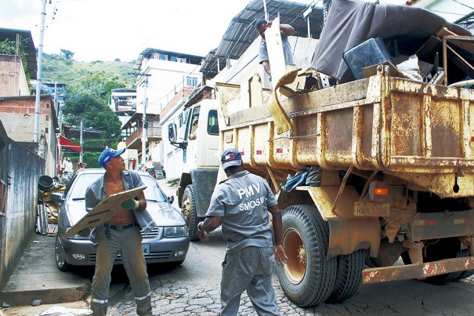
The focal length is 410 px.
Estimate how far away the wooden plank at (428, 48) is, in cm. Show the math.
Opposite edges: (437, 37), (422, 61)
Real size ≈ 30.7 cm
Apparent size = √((437 − 422)² + (61 − 37)²) = 28 px
Distance from the camera = focal length × real size / apparent size = 410 × 30.7 / 28 = 449.5 cm
